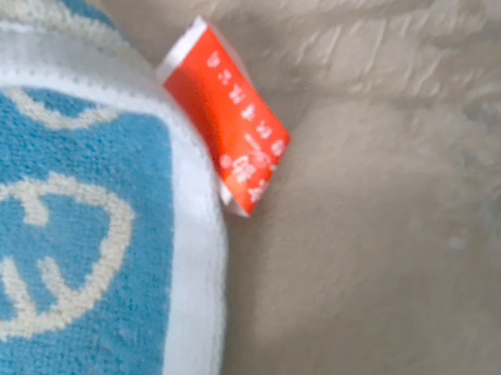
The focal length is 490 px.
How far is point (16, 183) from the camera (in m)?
0.113
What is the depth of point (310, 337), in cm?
10.3
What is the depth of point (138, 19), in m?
0.119
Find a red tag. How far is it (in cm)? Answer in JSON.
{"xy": [226, 111], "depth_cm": 10.0}
